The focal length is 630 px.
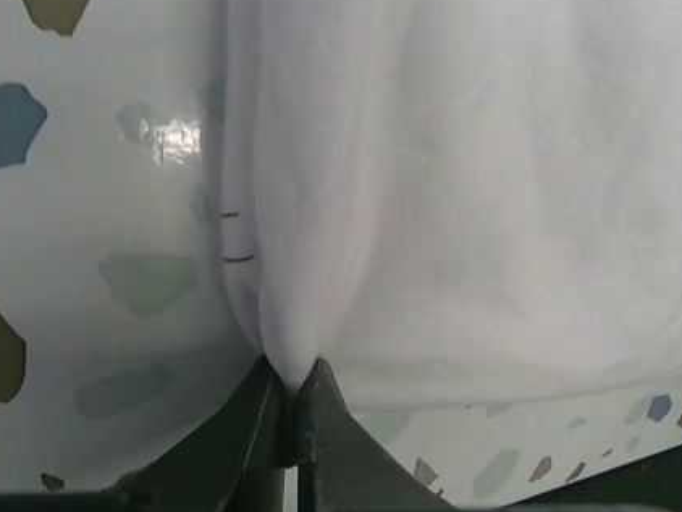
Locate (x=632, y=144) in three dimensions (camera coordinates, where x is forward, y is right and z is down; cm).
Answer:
(15.8, 7.3, -2.8)

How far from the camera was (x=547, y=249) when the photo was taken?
15.9cm

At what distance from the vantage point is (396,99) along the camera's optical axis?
0.424ft

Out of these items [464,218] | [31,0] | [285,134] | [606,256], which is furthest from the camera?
[606,256]

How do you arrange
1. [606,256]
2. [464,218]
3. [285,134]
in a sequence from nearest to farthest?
[285,134] < [464,218] < [606,256]

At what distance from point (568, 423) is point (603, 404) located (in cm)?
1.7

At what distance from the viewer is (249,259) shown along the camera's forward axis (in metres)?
0.133

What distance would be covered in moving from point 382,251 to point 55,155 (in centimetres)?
6.9

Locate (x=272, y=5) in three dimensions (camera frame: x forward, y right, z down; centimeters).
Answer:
(11.3, -1.2, -4.5)

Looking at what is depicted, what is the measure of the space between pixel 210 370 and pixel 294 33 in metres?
0.076

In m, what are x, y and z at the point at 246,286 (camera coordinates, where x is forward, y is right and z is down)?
(0.135, -0.020, 0.007)

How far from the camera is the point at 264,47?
116 millimetres

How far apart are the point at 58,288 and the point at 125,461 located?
0.153 ft

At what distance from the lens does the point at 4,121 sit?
10.5 centimetres

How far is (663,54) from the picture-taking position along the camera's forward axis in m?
0.152

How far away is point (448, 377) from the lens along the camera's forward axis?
162 millimetres

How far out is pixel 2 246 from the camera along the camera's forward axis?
11.3 cm

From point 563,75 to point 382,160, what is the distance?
48mm

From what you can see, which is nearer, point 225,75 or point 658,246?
point 225,75

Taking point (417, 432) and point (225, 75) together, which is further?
point (417, 432)

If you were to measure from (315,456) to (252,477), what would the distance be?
0.011 m

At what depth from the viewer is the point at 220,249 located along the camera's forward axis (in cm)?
13.3

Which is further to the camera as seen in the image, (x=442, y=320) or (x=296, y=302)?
(x=442, y=320)
